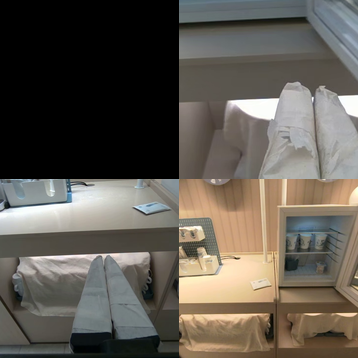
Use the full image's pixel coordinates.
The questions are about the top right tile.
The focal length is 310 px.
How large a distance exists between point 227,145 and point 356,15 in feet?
2.313

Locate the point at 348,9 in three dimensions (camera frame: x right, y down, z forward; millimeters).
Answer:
(125, -124, 505)

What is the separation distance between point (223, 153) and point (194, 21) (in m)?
0.510

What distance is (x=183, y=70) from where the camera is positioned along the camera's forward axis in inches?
23.35

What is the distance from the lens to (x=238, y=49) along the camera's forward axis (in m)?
0.583

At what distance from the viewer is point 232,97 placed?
0.628 metres

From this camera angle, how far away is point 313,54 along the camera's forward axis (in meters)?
0.555

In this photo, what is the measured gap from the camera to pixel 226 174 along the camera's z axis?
0.971m

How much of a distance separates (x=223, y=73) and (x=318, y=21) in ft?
0.632

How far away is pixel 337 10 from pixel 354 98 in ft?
1.152

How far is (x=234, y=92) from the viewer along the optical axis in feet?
2.028

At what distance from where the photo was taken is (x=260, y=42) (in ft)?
1.957

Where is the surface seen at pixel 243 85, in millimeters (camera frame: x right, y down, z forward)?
(-47, -6, 606)

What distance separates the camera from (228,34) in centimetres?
63.1

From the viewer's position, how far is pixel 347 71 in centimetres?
57.4

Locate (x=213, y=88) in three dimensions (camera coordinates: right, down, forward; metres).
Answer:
(-0.105, 0.000, 0.616)

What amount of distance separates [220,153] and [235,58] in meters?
0.550
